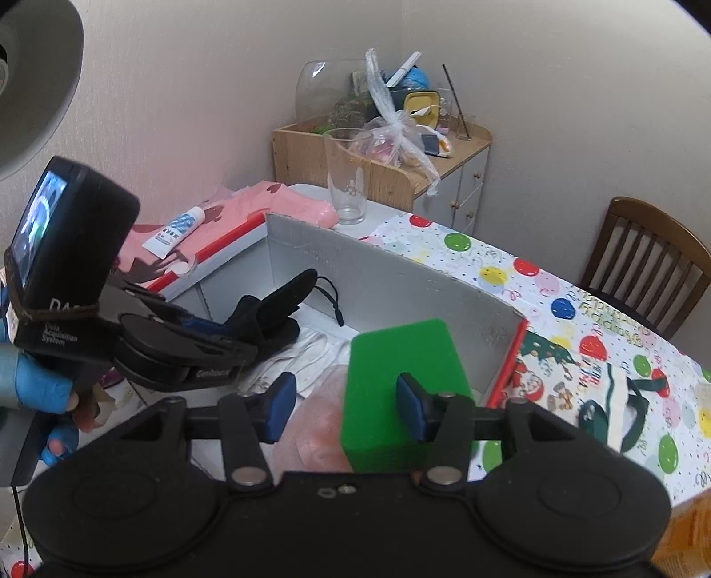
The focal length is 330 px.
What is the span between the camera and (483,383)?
279 mm

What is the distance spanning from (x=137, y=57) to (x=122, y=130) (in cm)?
12.7

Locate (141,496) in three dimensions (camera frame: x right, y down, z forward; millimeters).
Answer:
(-40, 37, 46)

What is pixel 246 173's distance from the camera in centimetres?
63.6

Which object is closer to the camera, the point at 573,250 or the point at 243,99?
the point at 243,99

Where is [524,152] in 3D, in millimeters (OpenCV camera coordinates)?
(538, -464, 840)

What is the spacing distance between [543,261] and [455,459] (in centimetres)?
115.5

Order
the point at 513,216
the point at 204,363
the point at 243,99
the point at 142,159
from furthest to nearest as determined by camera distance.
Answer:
1. the point at 513,216
2. the point at 243,99
3. the point at 142,159
4. the point at 204,363

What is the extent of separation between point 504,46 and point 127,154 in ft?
3.242

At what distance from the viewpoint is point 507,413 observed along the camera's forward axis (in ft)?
0.286

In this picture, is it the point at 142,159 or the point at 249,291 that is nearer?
the point at 249,291

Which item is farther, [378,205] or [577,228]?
[577,228]

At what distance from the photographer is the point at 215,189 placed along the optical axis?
0.589 meters

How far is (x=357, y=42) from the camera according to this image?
0.689 m

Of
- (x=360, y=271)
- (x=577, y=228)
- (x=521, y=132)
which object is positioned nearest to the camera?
(x=360, y=271)

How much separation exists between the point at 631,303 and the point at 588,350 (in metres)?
0.827

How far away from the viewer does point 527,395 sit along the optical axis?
24.9 cm

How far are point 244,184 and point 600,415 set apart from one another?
27.83 inches

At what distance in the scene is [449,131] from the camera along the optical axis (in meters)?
0.866

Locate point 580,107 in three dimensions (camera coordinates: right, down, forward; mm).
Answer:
(656, -555, 641)

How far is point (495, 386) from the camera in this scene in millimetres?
181

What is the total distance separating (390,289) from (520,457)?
0.766ft

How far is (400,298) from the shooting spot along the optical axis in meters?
0.289
